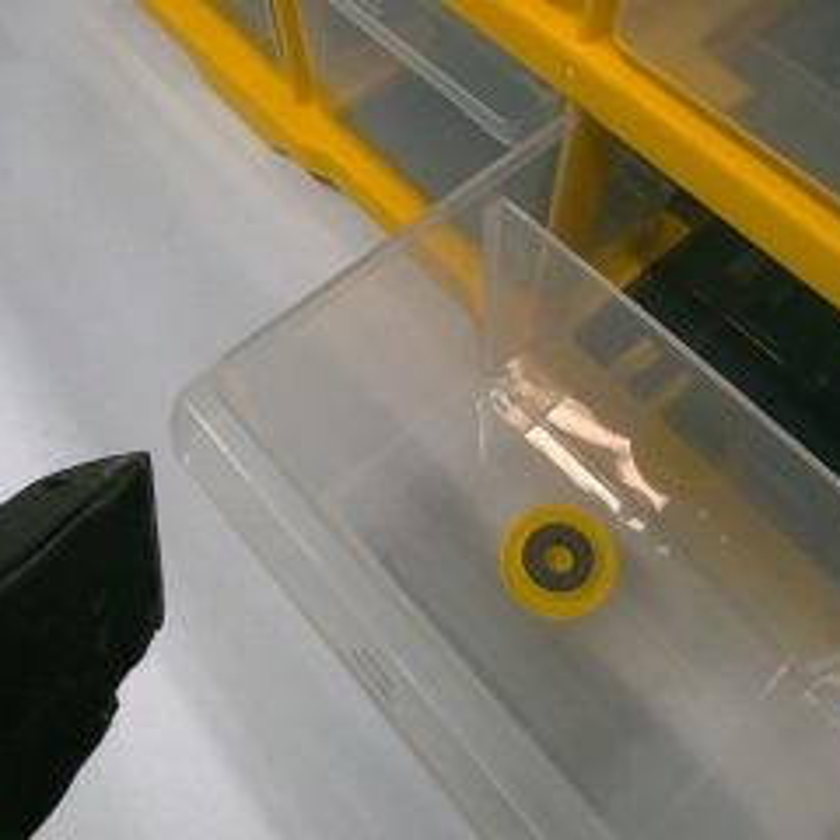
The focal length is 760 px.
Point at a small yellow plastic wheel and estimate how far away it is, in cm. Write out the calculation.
Location: (561, 572)
Endpoints: (502, 561), (614, 561)
Apparent span = 614 - 502 = 112 px
Actual span: about 2.8 cm
Depth = focal length * actual span / apparent span = 760 * 2.8 / 112 = 19.0 cm
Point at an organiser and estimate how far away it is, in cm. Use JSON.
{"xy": [421, 428], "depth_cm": 23.9}
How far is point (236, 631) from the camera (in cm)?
21.3
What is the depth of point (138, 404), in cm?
24.4
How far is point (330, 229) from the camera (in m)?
0.275
